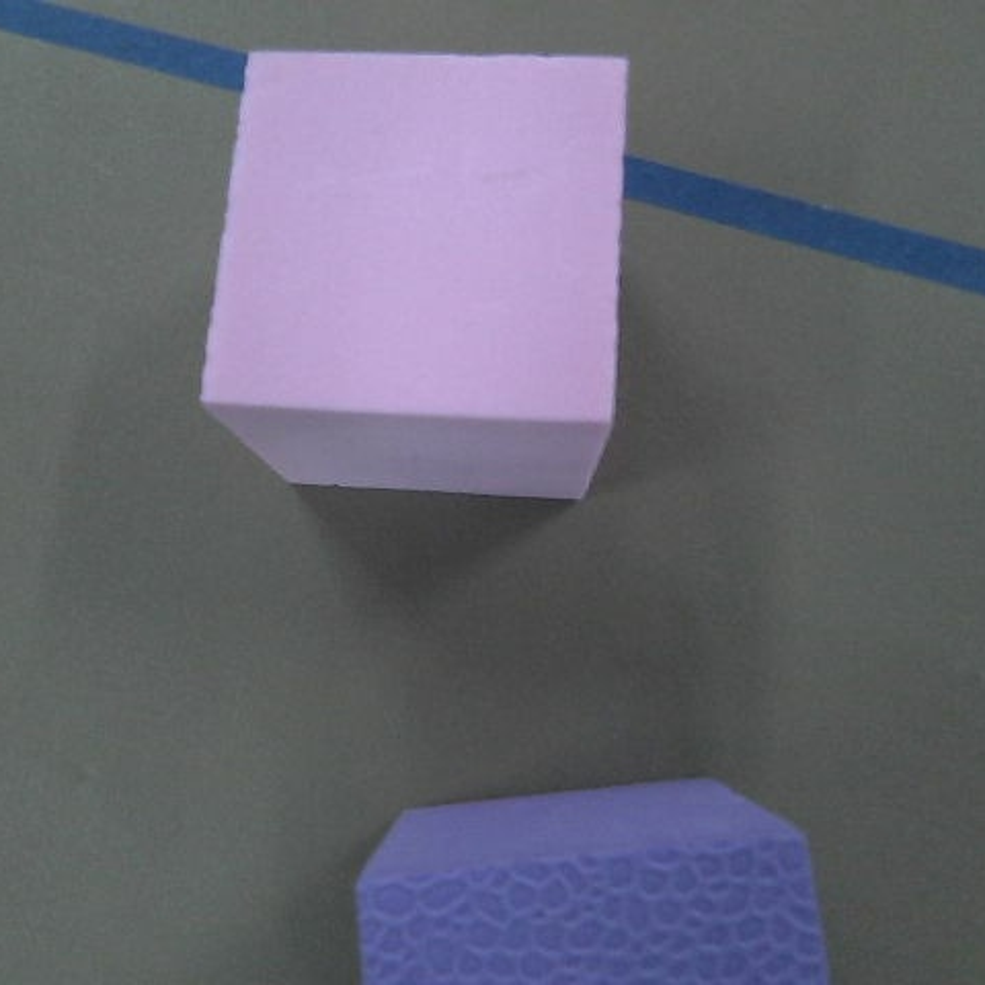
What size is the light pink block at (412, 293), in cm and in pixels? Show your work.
Physical size ≈ 7.8 cm
Edges: (405, 488), (421, 57)
Size in the image = √((421 − 405)² + (488 − 57)²) = 431 px
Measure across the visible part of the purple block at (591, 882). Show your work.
Physical size ≈ 6.1 cm
Edges: (360, 882), (813, 882)
Size in the image = 813 − 360 = 453 px
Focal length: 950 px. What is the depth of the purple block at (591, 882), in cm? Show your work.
Distance = focal length × physical size / size in the image = 950 × 6.1 / 453 = 12.8 cm
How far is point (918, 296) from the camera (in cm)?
20.2
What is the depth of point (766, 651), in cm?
19.1
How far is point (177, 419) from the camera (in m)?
0.21
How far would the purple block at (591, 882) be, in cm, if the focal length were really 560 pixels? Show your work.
Distance = focal length × physical size / size in the image = 560 × 6.1 / 453 = 7.5 cm
